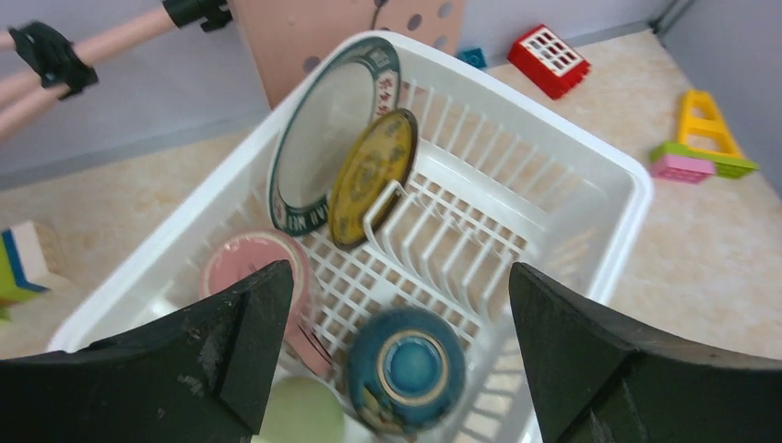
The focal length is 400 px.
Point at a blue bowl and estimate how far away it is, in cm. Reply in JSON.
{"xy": [406, 355], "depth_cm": 34.2}
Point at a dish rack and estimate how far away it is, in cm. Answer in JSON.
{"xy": [522, 193], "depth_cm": 46.1}
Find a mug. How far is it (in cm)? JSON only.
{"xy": [256, 248], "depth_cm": 31.3}
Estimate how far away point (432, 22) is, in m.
0.46
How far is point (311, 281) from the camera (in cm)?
31.9
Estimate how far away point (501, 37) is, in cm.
57.4
